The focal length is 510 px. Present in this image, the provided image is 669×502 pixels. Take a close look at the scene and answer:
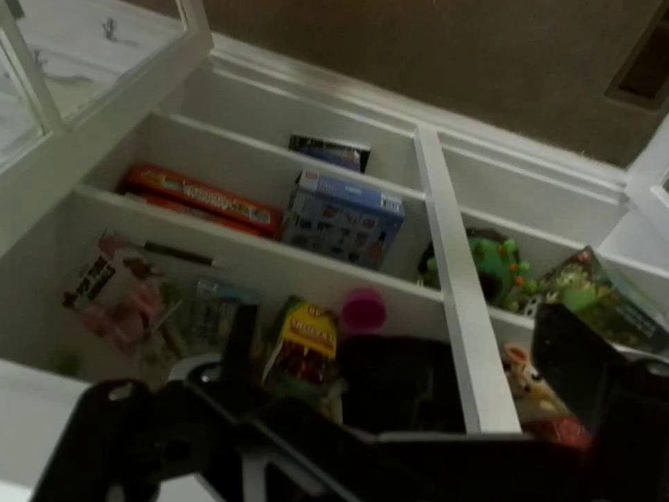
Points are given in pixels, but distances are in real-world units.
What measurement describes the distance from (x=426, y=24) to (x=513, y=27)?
18.6cm

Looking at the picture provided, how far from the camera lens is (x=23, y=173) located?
0.475m

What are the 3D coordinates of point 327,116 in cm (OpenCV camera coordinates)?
(-1.6, -30.0, 113.9)

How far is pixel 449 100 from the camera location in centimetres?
122.0

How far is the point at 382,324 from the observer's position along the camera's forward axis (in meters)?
0.687

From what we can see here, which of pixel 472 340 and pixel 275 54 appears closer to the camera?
pixel 472 340

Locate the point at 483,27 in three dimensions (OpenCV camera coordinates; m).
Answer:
(0.319, -0.480, 1.123)

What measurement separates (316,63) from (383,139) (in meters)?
0.241

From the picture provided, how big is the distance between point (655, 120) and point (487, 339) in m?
0.950

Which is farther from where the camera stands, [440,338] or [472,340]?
[440,338]

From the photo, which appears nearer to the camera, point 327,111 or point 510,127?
point 327,111

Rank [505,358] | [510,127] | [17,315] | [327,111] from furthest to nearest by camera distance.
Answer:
[510,127], [327,111], [505,358], [17,315]

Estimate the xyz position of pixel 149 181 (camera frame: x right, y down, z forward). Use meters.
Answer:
(-0.316, -0.118, 0.855)

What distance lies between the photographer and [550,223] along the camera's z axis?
126.4 cm

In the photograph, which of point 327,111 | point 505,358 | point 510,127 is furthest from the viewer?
point 510,127

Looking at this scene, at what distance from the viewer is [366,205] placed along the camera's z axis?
0.862 m

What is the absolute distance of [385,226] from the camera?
88.5 cm

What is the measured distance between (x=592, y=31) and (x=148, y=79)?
3.042ft

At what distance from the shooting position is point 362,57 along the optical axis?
1.174m

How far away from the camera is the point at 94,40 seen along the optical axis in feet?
2.913

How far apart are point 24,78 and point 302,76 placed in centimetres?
73.3

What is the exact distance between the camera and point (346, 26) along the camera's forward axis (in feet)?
3.736

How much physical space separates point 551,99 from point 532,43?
14.2 cm
